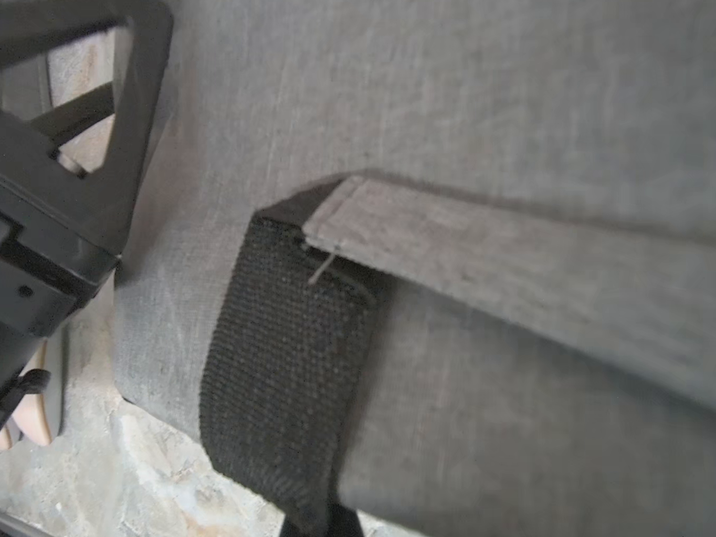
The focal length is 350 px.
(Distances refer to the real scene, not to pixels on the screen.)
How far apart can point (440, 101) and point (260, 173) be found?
4.9 centimetres

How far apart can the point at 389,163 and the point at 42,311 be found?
10.4 cm

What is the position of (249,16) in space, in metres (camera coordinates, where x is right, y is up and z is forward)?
(-0.033, 0.070, 0.104)

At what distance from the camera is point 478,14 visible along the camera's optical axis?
7.0 cm

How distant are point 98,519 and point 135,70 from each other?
28.1 cm

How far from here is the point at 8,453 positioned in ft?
0.94

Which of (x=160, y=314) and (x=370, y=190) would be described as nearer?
(x=370, y=190)

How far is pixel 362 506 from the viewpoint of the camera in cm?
7.6

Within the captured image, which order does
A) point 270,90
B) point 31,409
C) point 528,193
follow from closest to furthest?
point 528,193, point 270,90, point 31,409

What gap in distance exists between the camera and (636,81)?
2.36 inches

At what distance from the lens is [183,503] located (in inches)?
7.61

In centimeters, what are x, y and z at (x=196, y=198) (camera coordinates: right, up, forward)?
(-5.2, 2.1, 10.9)

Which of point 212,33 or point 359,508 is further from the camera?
point 212,33

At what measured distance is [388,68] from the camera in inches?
3.08

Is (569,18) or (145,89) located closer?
(569,18)

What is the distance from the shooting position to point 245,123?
10.0cm

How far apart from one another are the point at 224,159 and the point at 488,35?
7.4 cm

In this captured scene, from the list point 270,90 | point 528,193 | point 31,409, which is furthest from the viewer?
point 31,409

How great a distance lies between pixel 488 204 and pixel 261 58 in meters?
0.08

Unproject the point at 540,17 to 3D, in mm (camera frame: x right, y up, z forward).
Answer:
(31, 41, 66)

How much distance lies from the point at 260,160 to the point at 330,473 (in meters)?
0.07

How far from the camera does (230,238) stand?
0.10 m

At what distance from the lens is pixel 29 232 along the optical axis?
8.8 centimetres
